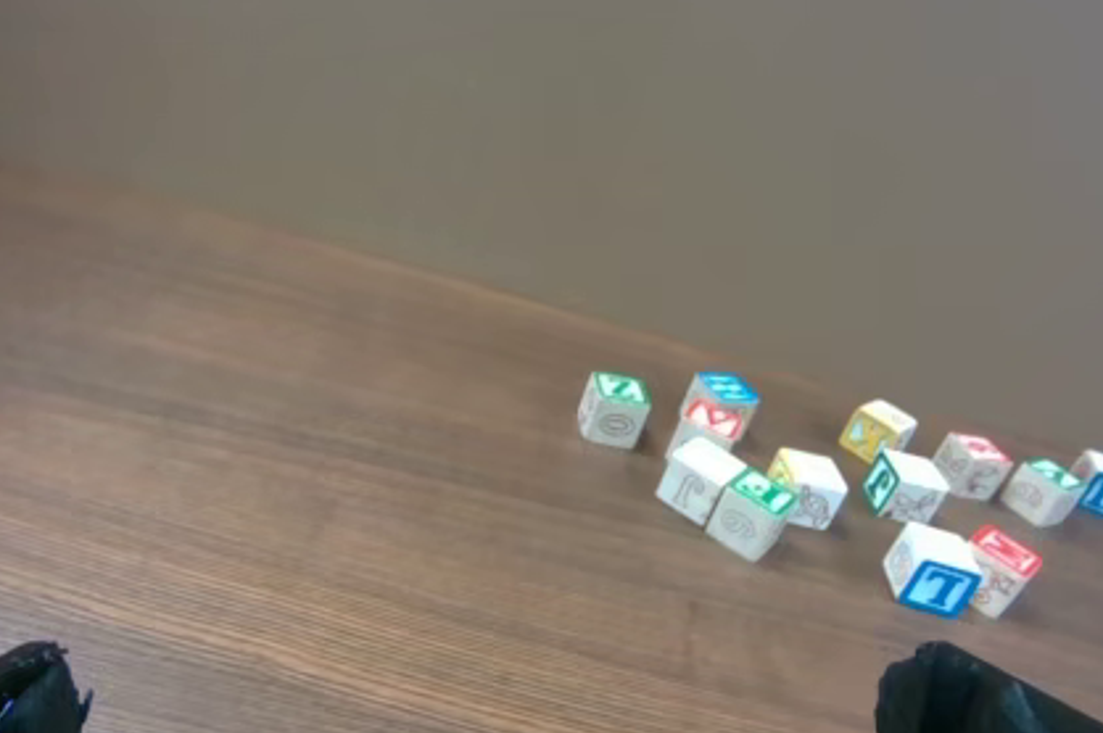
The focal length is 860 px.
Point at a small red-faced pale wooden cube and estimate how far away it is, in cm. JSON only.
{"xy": [1006, 562], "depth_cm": 41.6}
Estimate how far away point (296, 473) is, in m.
0.390
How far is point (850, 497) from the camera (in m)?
0.492
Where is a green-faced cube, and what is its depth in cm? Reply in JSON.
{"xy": [753, 510], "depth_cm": 41.0}
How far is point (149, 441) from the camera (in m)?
0.383
